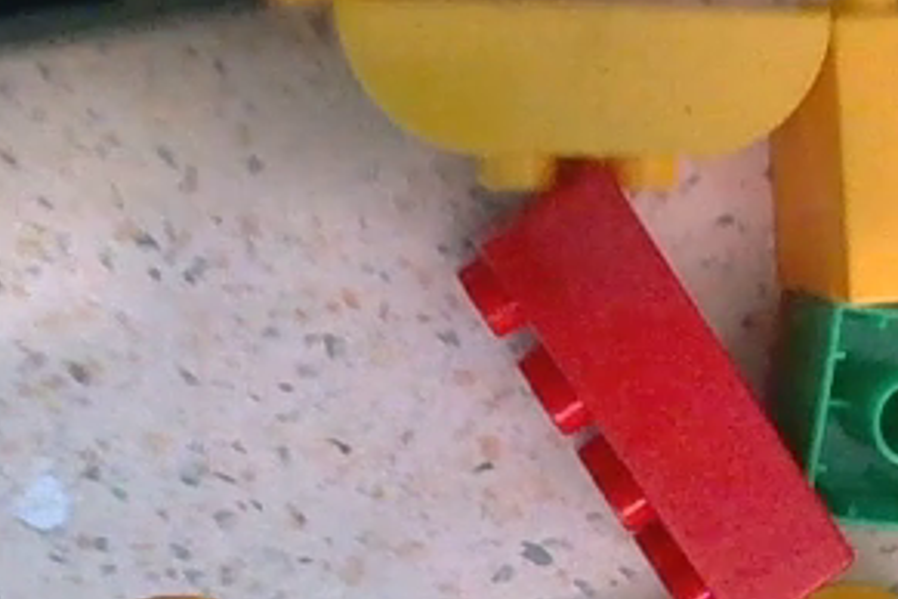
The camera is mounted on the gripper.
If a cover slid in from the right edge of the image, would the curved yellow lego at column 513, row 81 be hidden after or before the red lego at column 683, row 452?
After.
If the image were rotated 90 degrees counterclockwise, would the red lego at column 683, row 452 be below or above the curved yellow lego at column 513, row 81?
Above.
